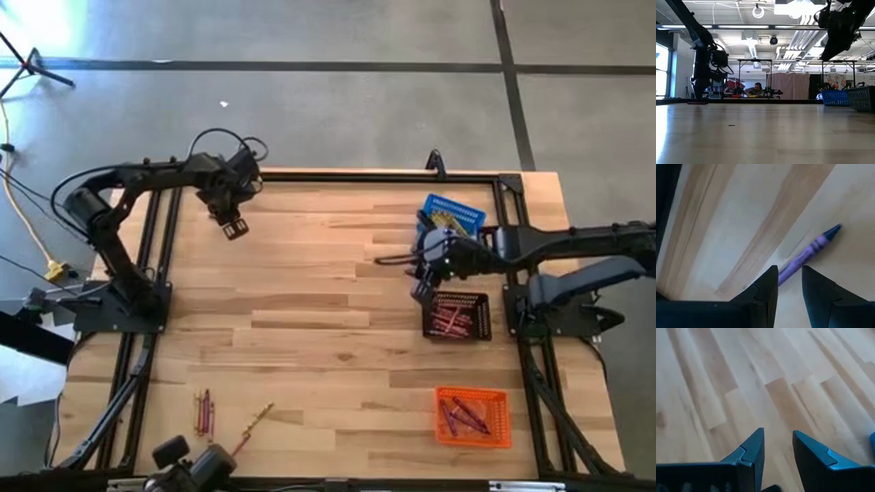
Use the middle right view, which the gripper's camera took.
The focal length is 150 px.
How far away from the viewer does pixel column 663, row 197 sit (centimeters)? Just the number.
12.3
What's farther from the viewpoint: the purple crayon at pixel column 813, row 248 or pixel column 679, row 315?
purple crayon at pixel column 813, row 248
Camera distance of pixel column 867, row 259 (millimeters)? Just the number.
99
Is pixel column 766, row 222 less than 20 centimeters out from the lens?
Yes.
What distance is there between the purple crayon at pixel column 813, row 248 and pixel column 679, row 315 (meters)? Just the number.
0.087
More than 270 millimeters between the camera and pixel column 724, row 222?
No.
